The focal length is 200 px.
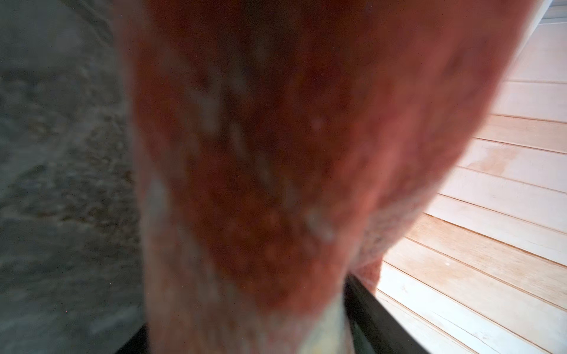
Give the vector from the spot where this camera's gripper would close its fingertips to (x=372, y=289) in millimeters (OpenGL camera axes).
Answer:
(52, -6, -11)

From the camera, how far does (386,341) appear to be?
6.0cm

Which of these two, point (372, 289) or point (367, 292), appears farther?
point (372, 289)

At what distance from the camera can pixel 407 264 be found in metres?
0.468

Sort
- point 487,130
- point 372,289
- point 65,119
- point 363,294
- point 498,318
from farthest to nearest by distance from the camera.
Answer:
point 487,130 → point 498,318 → point 372,289 → point 363,294 → point 65,119

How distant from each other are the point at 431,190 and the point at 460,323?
0.538 metres

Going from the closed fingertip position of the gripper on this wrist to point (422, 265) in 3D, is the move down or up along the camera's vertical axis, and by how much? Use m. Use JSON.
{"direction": "down", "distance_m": 0.143}

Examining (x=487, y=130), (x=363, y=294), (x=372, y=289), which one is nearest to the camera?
(x=363, y=294)

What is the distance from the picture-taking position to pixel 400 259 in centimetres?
47.7

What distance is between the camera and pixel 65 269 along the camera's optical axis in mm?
61

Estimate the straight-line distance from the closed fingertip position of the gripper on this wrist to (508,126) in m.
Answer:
0.613

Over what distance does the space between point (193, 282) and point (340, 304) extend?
0.160 ft

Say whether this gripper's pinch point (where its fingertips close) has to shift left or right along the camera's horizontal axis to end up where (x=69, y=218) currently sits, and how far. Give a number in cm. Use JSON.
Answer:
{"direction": "left", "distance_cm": 6.0}

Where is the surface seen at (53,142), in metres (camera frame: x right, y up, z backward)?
(-0.056, 0.008, -0.050)

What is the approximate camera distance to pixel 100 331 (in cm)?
7.4

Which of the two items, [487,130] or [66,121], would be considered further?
[487,130]

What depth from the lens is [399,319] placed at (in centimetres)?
45.8

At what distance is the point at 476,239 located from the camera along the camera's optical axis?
16.41 inches

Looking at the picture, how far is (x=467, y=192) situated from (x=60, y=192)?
2.027ft

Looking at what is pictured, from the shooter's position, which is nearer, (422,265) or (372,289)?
(372,289)

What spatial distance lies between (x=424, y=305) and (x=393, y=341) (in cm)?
53.2

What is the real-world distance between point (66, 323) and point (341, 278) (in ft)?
0.300

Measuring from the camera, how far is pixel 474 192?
43.1 centimetres

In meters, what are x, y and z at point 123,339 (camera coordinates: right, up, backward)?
(-0.061, -0.062, -0.080)

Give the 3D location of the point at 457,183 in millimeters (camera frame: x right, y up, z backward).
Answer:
(414, -17, -448)

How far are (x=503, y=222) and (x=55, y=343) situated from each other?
2.075 ft

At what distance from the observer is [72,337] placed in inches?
2.65
